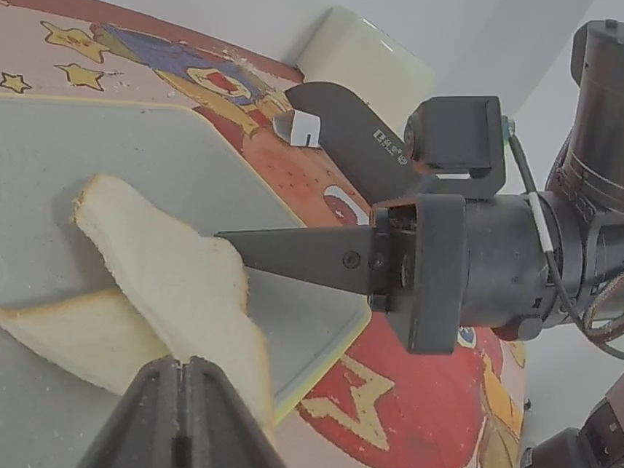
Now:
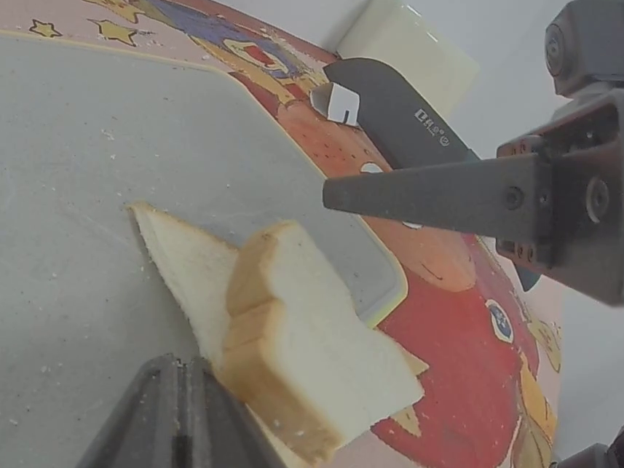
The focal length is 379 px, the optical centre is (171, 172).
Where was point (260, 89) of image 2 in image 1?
[225, 121]
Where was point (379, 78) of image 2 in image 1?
[337, 101]
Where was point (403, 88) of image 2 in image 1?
[361, 109]
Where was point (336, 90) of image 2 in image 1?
[297, 116]
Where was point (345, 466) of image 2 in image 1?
out of view
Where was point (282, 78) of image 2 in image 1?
[245, 105]
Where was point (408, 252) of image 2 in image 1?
hidden
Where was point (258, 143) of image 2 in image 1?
[226, 184]
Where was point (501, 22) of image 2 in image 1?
[455, 25]
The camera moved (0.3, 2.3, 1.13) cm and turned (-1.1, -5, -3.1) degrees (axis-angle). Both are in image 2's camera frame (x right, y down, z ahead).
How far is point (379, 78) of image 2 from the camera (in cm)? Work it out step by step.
Same point in image 1: (337, 101)
Lens distortion: too large to triangulate
Depth by eye ≈ 33.7 cm
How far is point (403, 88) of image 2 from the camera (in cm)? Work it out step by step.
Same point in image 1: (361, 109)
Lens distortion: too large to triangulate
Depth by eye ≈ 32.0 cm
